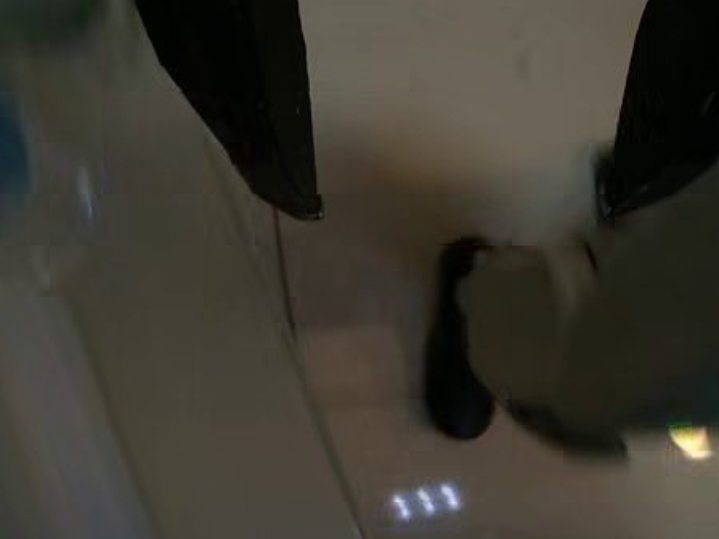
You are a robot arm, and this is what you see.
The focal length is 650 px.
What's the depth to the spot at pixel [251, 140] in centimeters? No need to be exact. About 9 centimeters.
How far off is the spot at pixel [580, 283] from whoever took this picture in centimeters? No need to be exact. About 26 centimeters.
Tell me the distance from the viewpoint to the spot at pixel [426, 393]. Report lengths in centimeters. No need to be exact. About 63 centimeters.
Estimate the real-world distance between the spot at pixel [426, 393] and the spot at pixel [580, 283]. Report lengths in centimeters. No need to be exact. About 38 centimeters.
The spot at pixel [435, 414] nearer to the lens than the spot at pixel [615, 188]? Answer yes or no. No.
